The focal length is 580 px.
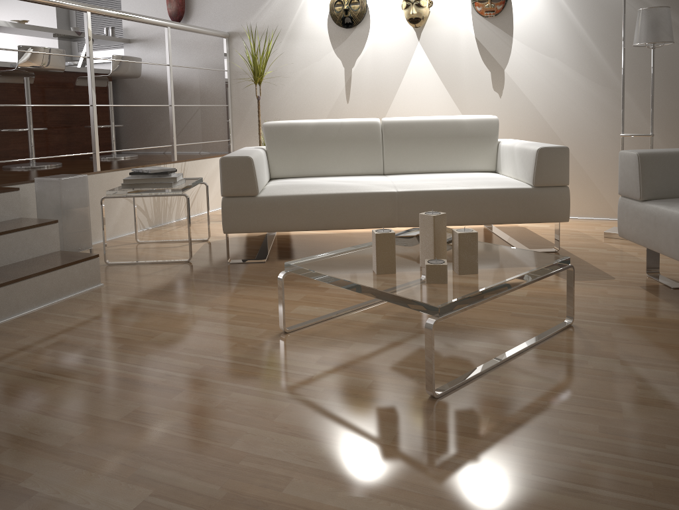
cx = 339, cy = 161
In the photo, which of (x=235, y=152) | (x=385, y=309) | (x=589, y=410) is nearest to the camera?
(x=589, y=410)

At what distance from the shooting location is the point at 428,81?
4361 mm

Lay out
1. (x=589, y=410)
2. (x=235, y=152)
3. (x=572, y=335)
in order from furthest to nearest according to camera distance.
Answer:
(x=235, y=152) > (x=572, y=335) > (x=589, y=410)

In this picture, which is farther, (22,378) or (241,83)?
(241,83)

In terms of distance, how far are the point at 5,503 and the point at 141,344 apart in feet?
2.68

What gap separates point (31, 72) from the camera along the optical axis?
13.6 ft

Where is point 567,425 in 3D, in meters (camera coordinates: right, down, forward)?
(0.56, 0.64, 1.42)

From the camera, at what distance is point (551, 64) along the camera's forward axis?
401 cm

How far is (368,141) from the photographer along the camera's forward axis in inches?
139

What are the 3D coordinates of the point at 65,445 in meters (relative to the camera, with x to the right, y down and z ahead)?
(-0.66, 0.68, 1.40)

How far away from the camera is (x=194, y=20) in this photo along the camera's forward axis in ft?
16.9

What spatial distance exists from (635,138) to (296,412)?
3.22 m

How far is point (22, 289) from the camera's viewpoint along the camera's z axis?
7.73 feet

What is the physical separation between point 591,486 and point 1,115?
4.61m

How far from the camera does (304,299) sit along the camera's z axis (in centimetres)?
245

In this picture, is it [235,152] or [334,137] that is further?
[334,137]

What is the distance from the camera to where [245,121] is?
198 inches

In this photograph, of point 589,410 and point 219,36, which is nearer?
point 589,410

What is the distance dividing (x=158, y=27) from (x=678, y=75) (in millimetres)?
4189

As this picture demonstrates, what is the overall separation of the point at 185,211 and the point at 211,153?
844mm

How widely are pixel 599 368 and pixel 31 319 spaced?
2064 mm

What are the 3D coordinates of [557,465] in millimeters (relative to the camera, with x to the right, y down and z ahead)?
(474, 659, 1264)

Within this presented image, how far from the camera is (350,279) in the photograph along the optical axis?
72.6 inches
